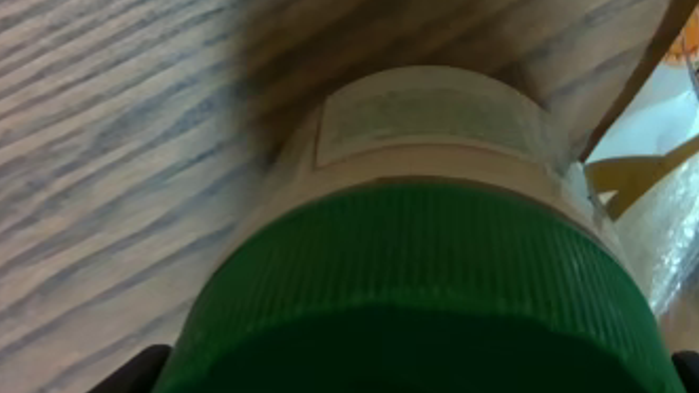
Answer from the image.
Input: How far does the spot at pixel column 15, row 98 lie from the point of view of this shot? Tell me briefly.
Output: 15.1 centimetres from the camera.
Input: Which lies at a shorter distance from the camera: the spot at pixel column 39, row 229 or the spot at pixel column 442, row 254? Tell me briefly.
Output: The spot at pixel column 442, row 254 is in front.
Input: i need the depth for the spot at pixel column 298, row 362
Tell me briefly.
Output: 6.4 centimetres.
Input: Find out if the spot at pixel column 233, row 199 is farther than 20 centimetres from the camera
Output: No
